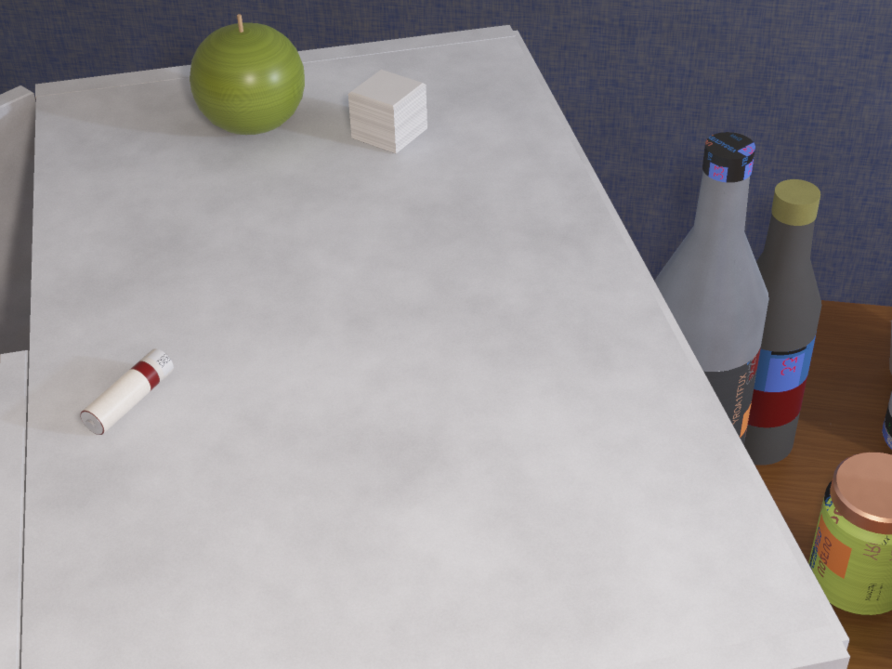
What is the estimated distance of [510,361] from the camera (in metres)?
0.66

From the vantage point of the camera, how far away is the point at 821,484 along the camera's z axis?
101.4 centimetres

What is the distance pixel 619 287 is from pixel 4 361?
312 millimetres

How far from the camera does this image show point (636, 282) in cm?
70.3

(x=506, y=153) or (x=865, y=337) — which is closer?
(x=506, y=153)

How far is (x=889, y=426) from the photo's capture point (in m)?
1.03

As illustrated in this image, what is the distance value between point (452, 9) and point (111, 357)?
847mm

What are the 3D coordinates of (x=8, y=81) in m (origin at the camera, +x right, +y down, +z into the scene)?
(-0.511, -0.296, 1.579)

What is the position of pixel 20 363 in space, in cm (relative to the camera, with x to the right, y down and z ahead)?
(-20.9, 1.4, 66.5)

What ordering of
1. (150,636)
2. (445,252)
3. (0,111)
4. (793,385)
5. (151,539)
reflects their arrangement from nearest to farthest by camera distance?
(150,636) → (151,539) → (445,252) → (0,111) → (793,385)

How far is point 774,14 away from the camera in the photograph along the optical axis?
1.36 meters

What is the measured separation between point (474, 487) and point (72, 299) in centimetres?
24.8

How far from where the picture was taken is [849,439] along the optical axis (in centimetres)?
105.0

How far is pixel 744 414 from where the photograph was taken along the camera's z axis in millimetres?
935

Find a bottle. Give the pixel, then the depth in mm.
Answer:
(785,322), 940 mm

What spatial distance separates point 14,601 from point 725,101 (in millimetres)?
1059

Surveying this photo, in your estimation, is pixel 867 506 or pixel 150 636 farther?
pixel 867 506

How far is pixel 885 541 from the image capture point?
34.19 inches
